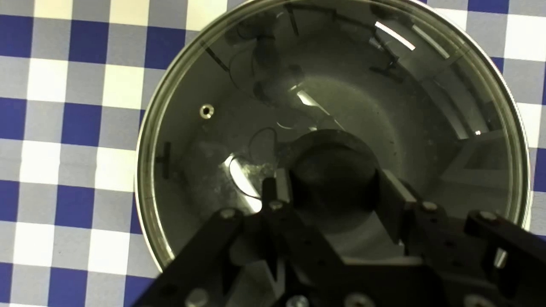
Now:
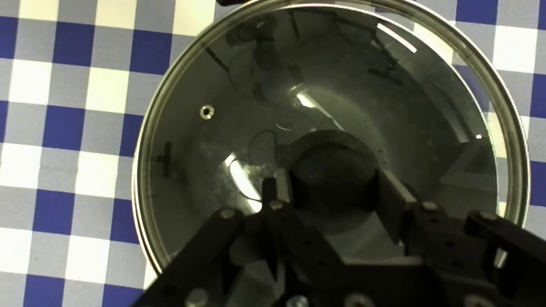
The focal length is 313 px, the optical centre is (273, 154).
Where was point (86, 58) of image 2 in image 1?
[101, 56]
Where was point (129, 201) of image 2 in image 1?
hidden
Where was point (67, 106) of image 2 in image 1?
[84, 103]
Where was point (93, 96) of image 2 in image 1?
[109, 93]
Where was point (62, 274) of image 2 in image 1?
[85, 267]
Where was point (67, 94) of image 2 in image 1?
[83, 91]
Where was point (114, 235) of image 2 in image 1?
[134, 228]
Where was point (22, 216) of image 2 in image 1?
[44, 211]
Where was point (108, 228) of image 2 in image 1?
[128, 221]
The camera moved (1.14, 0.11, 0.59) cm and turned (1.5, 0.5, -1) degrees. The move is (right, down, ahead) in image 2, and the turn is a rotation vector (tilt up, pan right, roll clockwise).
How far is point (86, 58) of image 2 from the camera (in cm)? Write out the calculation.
In image 1: (101, 56)
Lens distortion: small
With the camera's turn undone = (101, 56) rotated by (-1.5, -0.5, 1) degrees = (100, 61)
Parallax in x = 100 − 86 = 14 px
Pixels from centre = 100 − 273 = -173 px
Depth = (focal length × move right − pixels from centre × move ahead) ÷ parallax = (313 × 1.14 − (-173) × 0.59) ÷ 14 = (356.82 − (-102.07)) ÷ 14 = 458.89 ÷ 14 = 32.8 cm
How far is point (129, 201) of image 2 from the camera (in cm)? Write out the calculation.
In image 1: hidden, so can't triangulate
Depth ≈ 31.6 cm
